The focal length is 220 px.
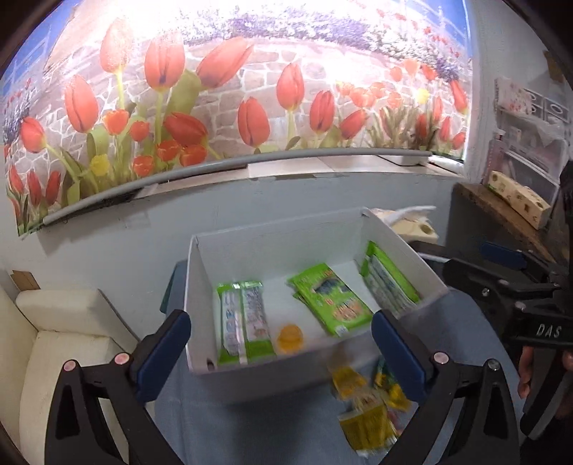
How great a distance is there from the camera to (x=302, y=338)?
0.29 meters

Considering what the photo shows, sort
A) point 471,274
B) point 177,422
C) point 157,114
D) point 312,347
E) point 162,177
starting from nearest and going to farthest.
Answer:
point 471,274, point 312,347, point 177,422, point 157,114, point 162,177

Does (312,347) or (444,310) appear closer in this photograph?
(312,347)

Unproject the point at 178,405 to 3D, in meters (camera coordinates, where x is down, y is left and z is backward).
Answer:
(0.209, 0.137, -0.210)

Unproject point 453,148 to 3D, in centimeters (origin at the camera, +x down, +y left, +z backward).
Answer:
(-34.2, -59.1, -53.4)

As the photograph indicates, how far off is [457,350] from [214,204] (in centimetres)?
56.6

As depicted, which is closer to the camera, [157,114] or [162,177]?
[157,114]

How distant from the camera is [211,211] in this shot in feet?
1.59

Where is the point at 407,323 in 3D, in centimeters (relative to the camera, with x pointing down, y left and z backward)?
(8.5, -14.0, -20.8)

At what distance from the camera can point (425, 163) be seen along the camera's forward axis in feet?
1.94

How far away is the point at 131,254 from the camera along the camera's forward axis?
1.641 ft

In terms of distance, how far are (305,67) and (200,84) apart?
20.3cm

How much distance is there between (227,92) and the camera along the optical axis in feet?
1.06

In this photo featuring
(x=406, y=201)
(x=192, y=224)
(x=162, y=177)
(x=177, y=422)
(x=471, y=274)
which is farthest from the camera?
(x=406, y=201)

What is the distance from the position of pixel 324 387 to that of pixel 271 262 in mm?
215

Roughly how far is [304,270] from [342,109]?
351 mm

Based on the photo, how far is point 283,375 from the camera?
19.1 centimetres

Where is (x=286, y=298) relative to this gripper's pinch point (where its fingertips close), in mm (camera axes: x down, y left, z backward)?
(50, -6, -229)

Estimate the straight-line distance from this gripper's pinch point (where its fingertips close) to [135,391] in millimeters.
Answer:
96

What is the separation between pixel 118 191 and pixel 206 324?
33.4 centimetres

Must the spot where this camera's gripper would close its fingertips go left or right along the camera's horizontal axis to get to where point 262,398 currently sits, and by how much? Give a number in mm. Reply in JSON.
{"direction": "left", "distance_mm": 26}

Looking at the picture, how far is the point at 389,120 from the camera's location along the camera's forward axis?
0.44 metres

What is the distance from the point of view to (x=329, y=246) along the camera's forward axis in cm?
38.2

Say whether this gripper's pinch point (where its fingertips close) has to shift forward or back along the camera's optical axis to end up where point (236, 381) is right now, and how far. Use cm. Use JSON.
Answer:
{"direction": "forward", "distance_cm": 4.5}

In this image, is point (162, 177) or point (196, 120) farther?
point (162, 177)

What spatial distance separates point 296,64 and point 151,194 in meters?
0.42

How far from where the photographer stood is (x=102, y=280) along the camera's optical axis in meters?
0.53
